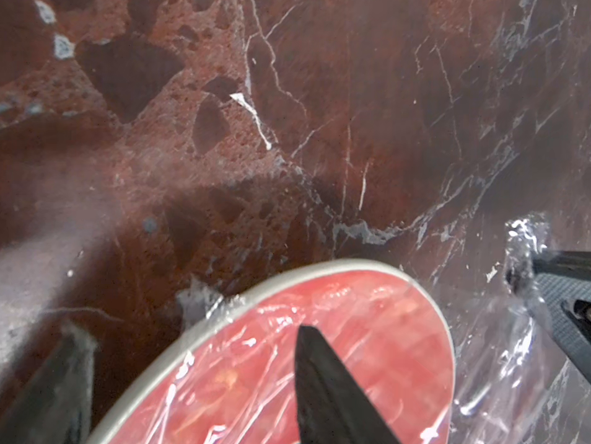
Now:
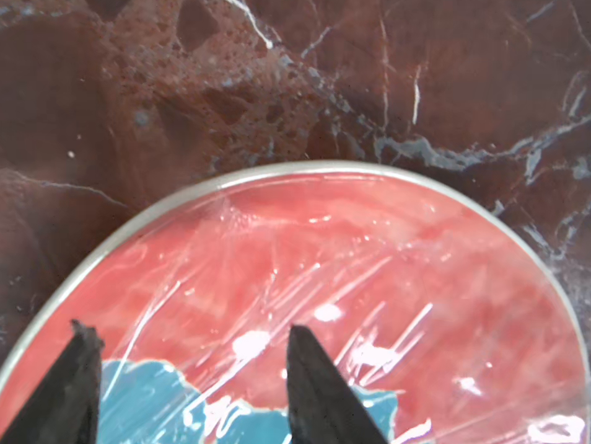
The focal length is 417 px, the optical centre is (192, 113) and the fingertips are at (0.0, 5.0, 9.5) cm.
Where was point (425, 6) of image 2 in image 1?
[376, 113]
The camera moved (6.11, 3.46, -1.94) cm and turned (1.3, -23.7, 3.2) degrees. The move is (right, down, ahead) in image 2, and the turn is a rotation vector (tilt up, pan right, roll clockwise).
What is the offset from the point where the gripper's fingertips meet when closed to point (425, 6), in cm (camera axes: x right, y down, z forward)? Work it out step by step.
In image 1: (376, 113)
Lens distortion: small
Corrected for the turn = (376, 113) rotated by (-1.3, 23.7, -3.2) degrees = (647, 104)
Shift in x = 647 - 425 = 222 px
Pixels from centre = 647 - 192 = 455 px
Depth = (focal length * move right - pixels from centre * move ahead) / shift = (417 * 6.11 - 455 * (-1.94)) / 222 = (2547.87 - (-882.7)) / 222 = 3430.57 / 222 = 15.5 cm
Right of the camera ~ 8.7 cm
Down from the camera ~ -3.7 cm
Offset = (right, down, depth) - fingertips = (8.7, -3.7, 15.5) - (0.0, 5.0, 9.5) = (8.7, -8.7, 6.0) cm
Is that point where the fingertips would close? no
